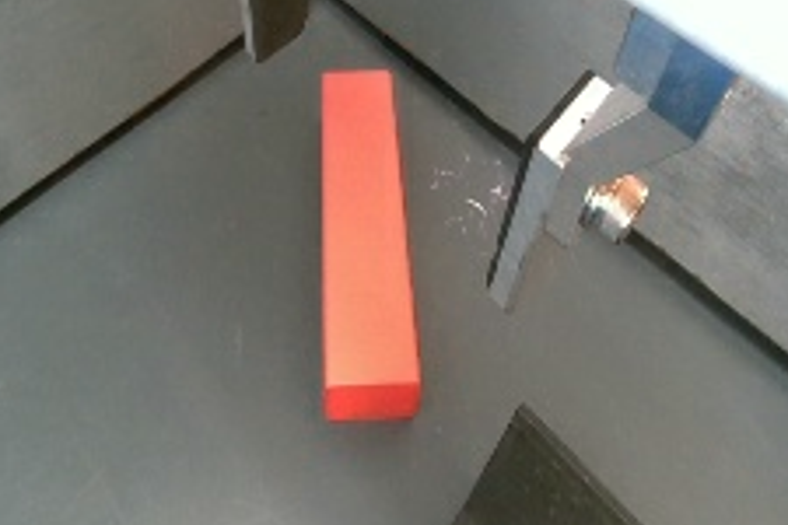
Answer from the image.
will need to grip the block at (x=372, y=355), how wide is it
Around 1.6 in across.
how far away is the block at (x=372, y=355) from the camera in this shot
9.2 in from the camera.
